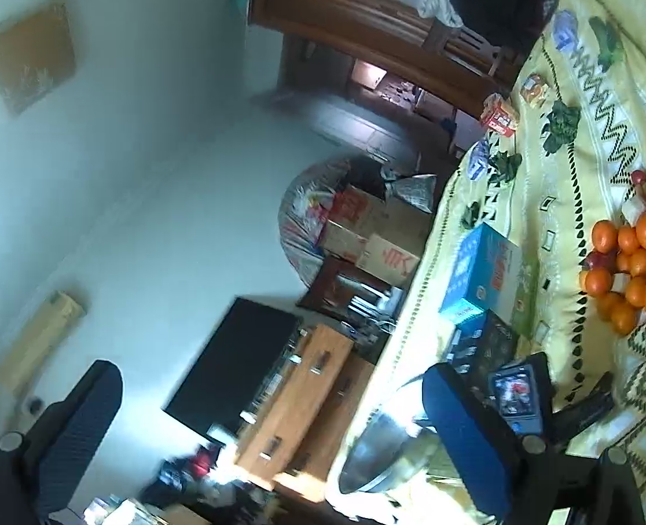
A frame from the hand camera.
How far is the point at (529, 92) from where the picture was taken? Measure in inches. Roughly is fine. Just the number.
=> 34
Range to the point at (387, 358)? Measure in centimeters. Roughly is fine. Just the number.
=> 119
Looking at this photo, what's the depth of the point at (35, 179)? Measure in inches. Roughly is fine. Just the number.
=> 56
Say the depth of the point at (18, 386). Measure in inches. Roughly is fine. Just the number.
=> 59
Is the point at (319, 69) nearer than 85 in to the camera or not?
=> No.
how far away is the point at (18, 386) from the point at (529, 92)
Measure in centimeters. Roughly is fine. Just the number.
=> 290
